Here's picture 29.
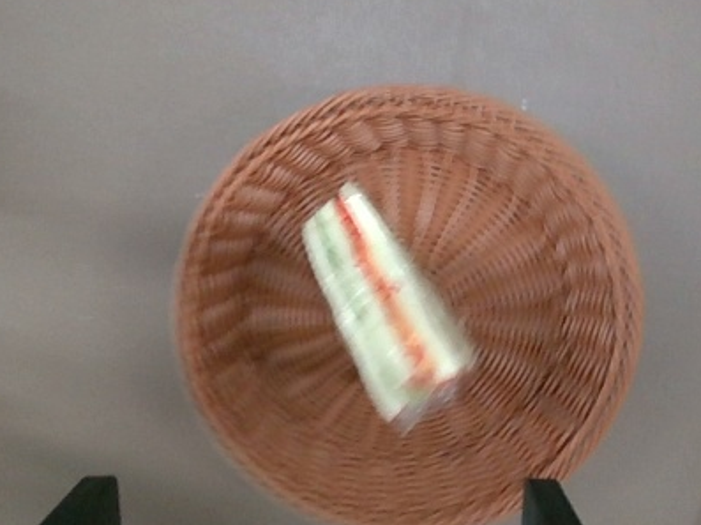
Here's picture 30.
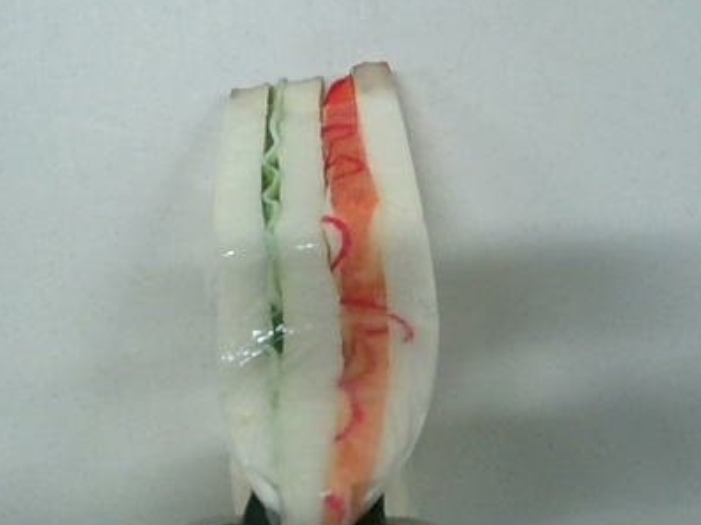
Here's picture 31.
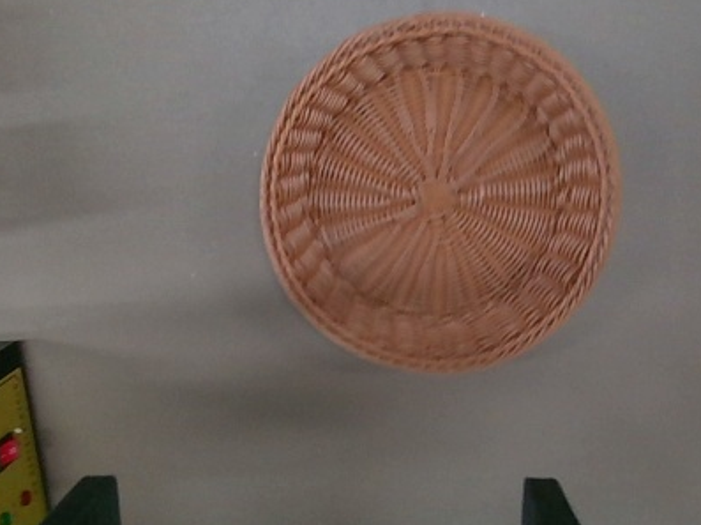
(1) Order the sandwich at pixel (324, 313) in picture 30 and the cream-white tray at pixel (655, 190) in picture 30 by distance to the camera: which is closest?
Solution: the sandwich
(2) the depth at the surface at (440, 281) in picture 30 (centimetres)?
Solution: 21.0cm
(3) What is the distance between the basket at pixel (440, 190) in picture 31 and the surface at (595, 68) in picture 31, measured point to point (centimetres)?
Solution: 17.0cm
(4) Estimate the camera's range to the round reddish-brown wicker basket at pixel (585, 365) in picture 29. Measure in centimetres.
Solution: 44.1cm
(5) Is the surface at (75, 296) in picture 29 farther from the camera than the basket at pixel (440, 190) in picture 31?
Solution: nope
